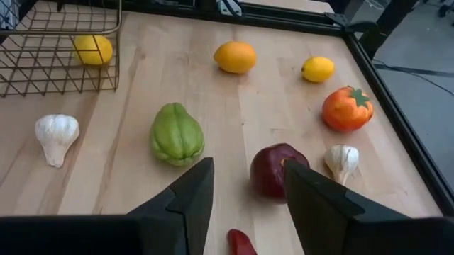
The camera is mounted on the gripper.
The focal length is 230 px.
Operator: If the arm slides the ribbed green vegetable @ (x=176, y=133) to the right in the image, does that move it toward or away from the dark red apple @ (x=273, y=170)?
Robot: toward
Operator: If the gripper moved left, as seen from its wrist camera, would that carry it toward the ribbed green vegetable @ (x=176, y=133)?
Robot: yes
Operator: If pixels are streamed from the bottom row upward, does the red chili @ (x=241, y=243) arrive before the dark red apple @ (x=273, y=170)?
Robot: yes
